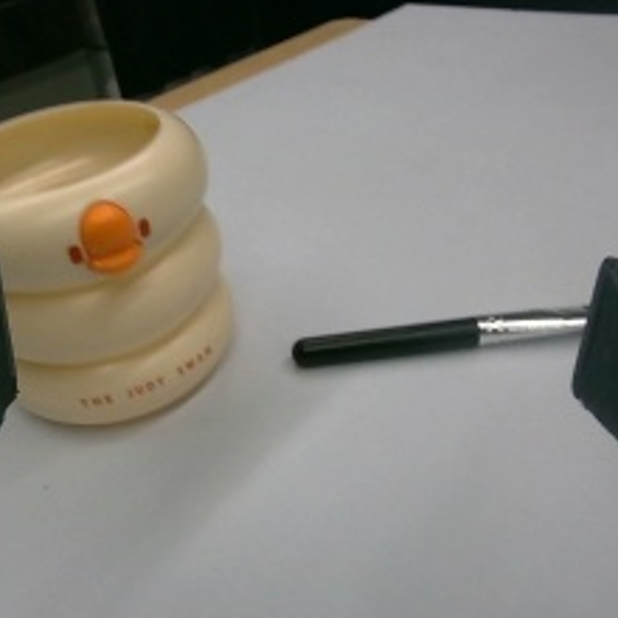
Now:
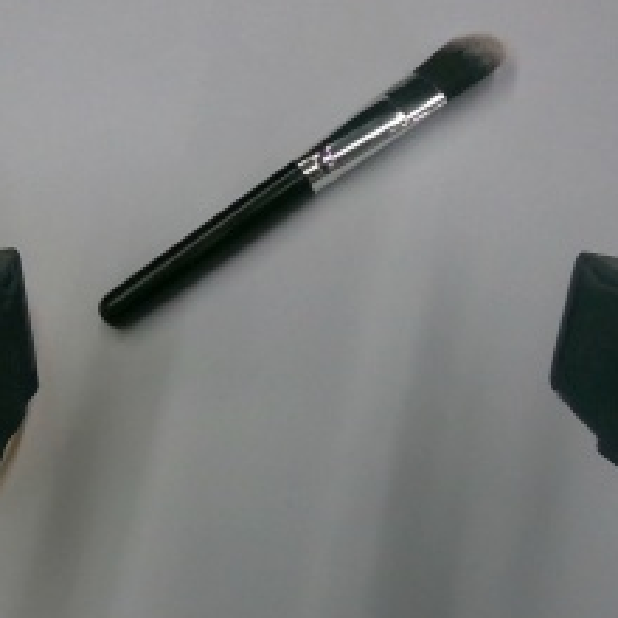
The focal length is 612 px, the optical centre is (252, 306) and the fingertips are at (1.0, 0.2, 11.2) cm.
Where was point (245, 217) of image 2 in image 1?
[426, 336]
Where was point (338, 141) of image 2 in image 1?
[510, 319]
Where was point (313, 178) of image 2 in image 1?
[483, 333]
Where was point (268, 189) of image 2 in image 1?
[448, 327]
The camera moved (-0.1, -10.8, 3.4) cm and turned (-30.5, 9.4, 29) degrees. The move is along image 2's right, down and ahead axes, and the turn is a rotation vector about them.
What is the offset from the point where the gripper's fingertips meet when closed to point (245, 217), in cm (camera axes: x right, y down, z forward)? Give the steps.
Same point in image 1: (426, 336)
Lens distortion: small
With the camera's turn undone = (426, 336) rotated by (30.5, -9.4, -29) degrees = (244, -75)
Parallax in y = -75 − 217 = -292 px
Pixels from centre = -75 − 306 = -381 px
Depth = (focal length × move down − pixels from centre × move ahead) / parallax = (612 × (-10.8) − (-381) × 3.4) / (-292) = (-6609.6 − (-1295.4)) / (-292) = -5314.2 / (-292) = 18.2 cm
Right of the camera = (x − centre x) × depth / focal length = (245 − 252) × 18.2 / 612 = -0.2 cm
Down from the camera = (y − centre y) × depth / focal length = (217 − 306) × 18.2 / 612 = -2.6 cm
From the fingertips = (right, down, depth) − fingertips = (-0.2, -2.6, 18.2) − (1.0, 0.2, 11.2) = (-1.2, -2.8, 7.0) cm
Between the fingers? no
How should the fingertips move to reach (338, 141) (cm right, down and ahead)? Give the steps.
Same point in image 1: (510, 319)
Lens distortion: small
With the camera's turn undone = (510, 319) rotated by (30.5, -9.4, -29) degrees = (319, -143)
Parallax in y = -143 − 141 = -284 px
Pixels from centre = -143 − 306 = -449 px
Depth = (focal length × move down − pixels from centre × move ahead) / parallax = (612 × (-10.8) − (-449) × 3.4) / (-284) = (-6609.6 − (-1526.6)) / (-284) = -5083 / (-284) = 17.9 cm
Right of the camera = (x − centre x) × depth / focal length = (338 − 252) × 17.9 / 612 = 2.5 cm
Down from the camera = (y − centre y) × depth / focal length = (141 − 306) × 17.9 / 612 = -4.8 cm
From the fingertips = (right, down, depth) − fingertips = (2.5, -4.8, 17.9) − (1.0, 0.2, 11.2) = (1.5, -5.0, 6.7) cm
Between the fingers? no
